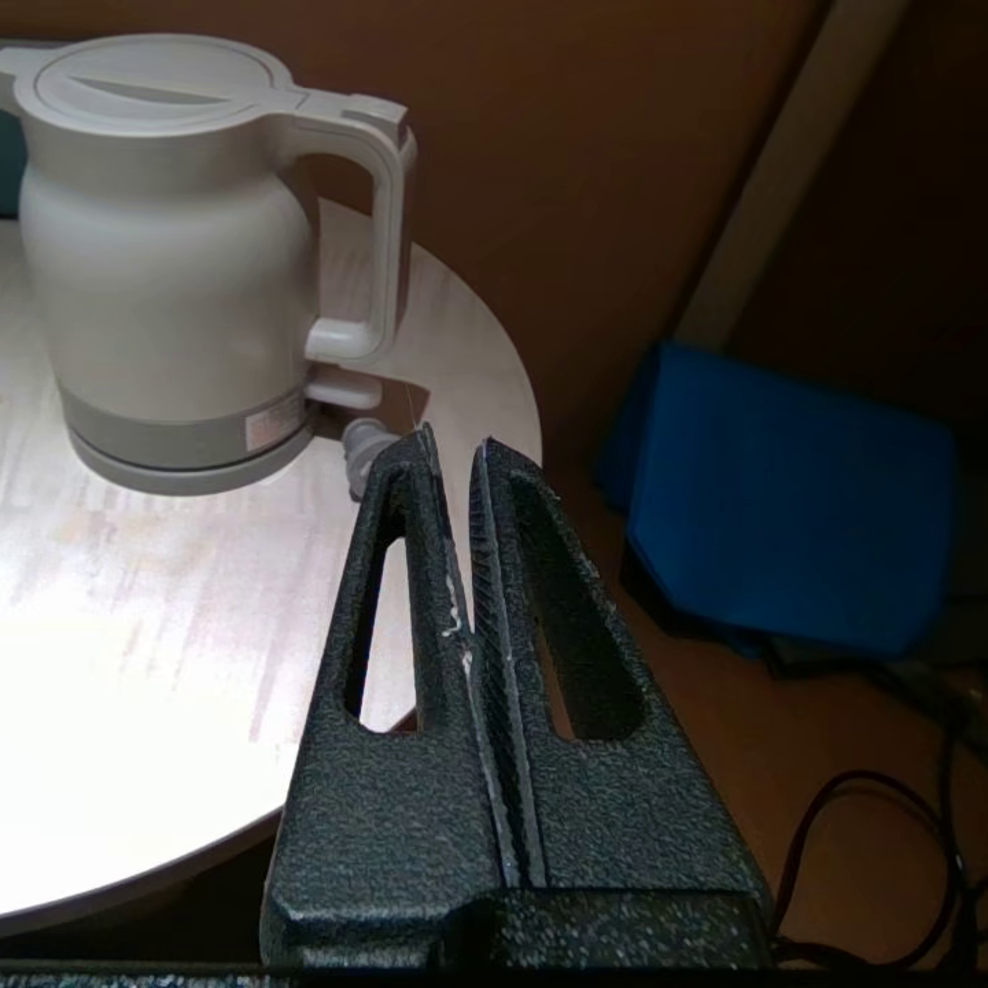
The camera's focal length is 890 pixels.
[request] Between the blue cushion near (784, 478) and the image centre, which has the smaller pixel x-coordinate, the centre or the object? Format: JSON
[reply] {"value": "the centre"}
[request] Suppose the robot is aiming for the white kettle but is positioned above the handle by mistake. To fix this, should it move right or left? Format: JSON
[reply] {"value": "left"}
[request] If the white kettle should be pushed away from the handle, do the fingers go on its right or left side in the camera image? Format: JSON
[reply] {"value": "right"}
